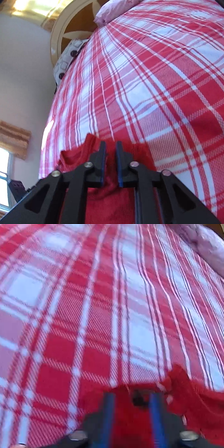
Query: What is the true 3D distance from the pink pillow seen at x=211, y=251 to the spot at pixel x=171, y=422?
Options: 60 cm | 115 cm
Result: 115 cm
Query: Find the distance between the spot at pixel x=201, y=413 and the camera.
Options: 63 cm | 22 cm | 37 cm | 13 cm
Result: 22 cm
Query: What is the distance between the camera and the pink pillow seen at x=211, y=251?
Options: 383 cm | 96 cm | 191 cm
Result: 96 cm
